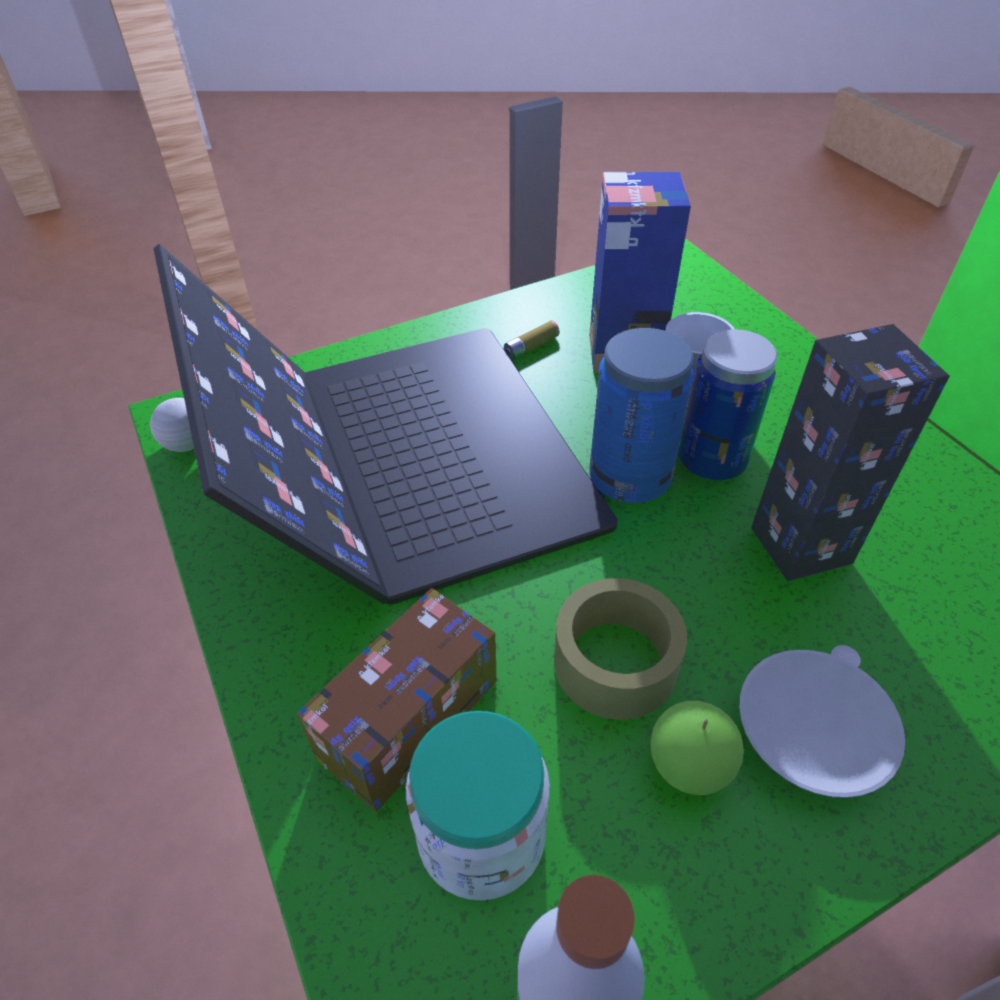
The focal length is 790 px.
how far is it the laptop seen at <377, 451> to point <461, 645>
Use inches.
11.4
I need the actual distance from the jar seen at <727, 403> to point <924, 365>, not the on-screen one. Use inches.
6.9
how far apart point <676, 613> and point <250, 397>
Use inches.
15.9
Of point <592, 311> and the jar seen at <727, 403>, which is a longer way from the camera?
point <592, 311>
